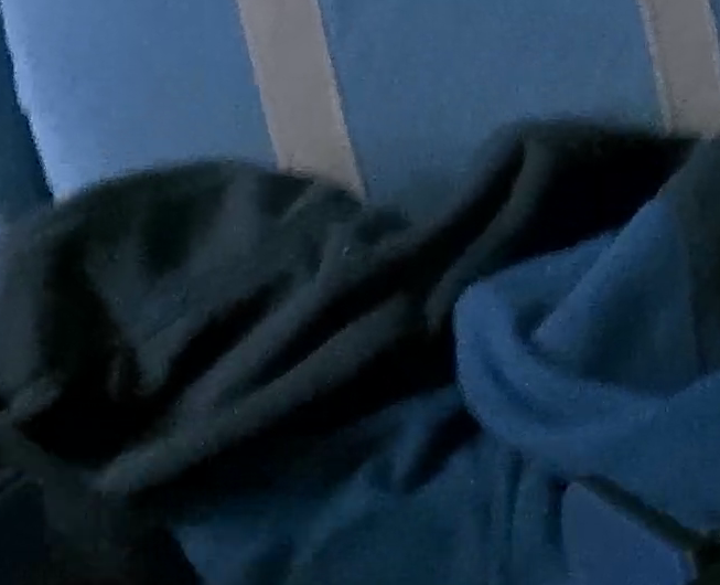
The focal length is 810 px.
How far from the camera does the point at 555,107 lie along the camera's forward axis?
0.43 meters

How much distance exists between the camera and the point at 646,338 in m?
0.30

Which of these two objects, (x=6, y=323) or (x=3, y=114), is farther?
(x=3, y=114)

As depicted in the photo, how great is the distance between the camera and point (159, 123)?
462mm

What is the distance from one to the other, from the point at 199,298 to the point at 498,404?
14.4cm

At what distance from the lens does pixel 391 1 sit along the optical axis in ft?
1.40

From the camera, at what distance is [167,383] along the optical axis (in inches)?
14.17

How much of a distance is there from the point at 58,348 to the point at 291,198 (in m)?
0.13

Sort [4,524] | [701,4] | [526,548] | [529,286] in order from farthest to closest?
[701,4] > [529,286] > [526,548] > [4,524]

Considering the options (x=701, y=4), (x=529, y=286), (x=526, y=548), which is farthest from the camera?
(x=701, y=4)

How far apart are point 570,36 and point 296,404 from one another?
9.66 inches

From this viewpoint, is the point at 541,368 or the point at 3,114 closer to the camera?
the point at 541,368

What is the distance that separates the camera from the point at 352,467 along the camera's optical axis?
1.140 feet

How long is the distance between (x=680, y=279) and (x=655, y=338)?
0.03 metres

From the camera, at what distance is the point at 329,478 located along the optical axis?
0.35 metres

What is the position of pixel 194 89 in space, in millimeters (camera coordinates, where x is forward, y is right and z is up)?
(453, -94, 116)

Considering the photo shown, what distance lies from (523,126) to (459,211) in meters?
0.06

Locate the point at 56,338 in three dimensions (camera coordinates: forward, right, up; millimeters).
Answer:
(356, -138, -21)

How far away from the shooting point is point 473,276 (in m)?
0.35

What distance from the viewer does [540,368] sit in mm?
288

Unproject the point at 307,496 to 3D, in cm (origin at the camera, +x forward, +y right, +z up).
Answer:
(34.4, -2.2, -8.7)

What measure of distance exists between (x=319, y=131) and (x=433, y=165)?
2.61 inches

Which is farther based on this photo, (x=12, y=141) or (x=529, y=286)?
(x=12, y=141)
